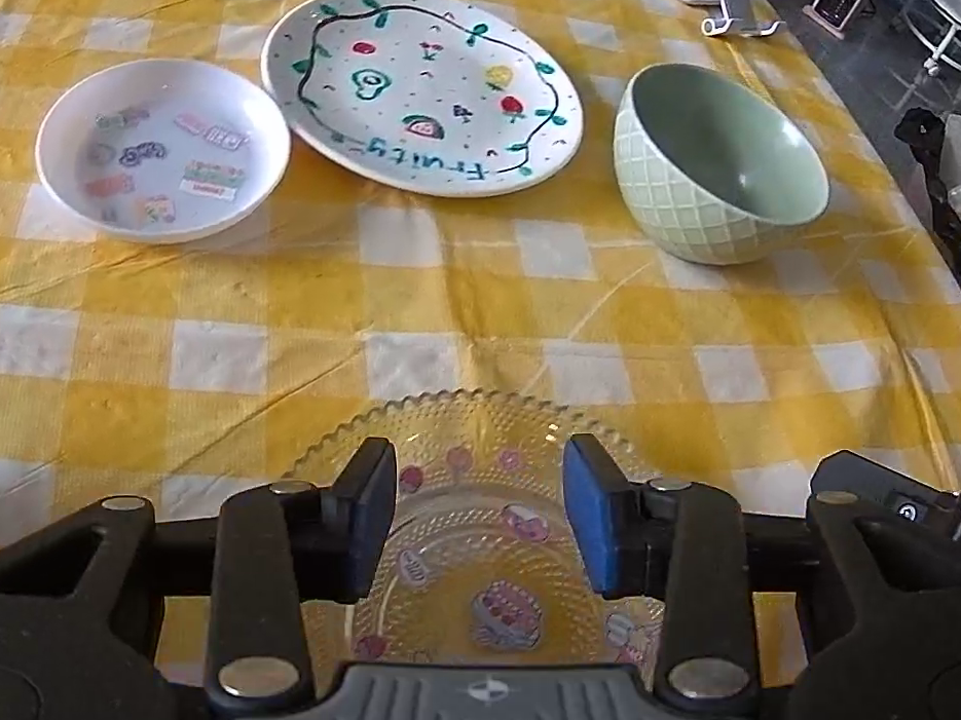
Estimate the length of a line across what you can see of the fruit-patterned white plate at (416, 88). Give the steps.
Physical size: about 14.9 cm
Opposite edges: (269, 35), (577, 149)
Apparent size = sqrt((577 - 269)^2 + (149 - 35)^2) = 328 px
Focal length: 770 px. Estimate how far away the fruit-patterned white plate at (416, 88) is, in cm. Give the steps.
Depth = focal length * physical size / apparent size = 770 * 14.9 / 328 = 35.0 cm
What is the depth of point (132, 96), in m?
0.29
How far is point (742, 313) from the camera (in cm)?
32.3
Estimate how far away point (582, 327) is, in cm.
29.2
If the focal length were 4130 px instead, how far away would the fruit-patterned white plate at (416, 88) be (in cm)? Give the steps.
Depth = focal length * physical size / apparent size = 4130 * 14.9 / 328 = 187.6 cm
